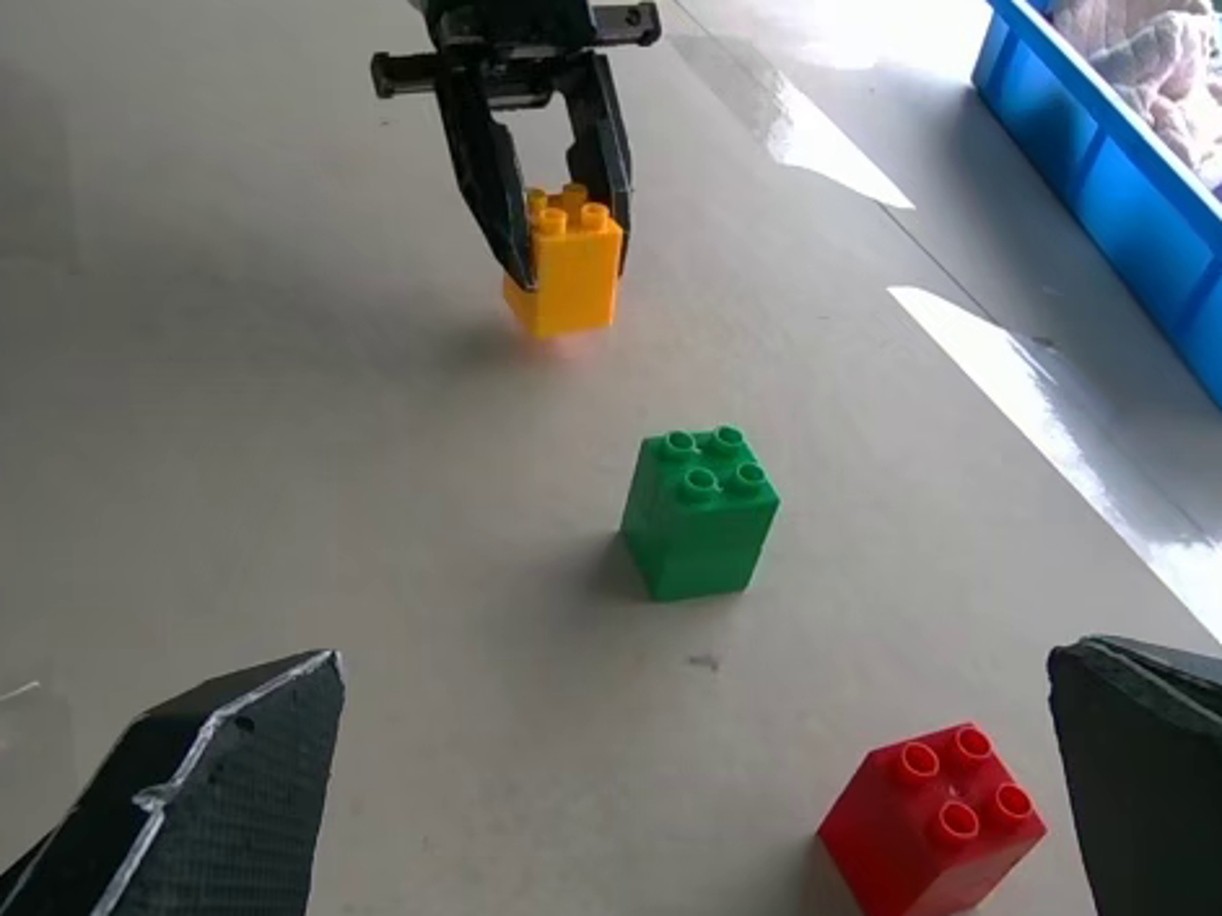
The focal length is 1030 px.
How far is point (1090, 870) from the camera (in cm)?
9.0
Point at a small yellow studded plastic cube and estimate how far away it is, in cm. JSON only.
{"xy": [572, 229], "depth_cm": 34.5}
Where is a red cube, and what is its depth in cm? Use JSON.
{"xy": [930, 823], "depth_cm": 21.6}
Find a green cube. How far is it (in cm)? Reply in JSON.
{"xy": [699, 512], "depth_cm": 27.7}
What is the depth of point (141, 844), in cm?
6.5
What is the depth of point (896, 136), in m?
0.561
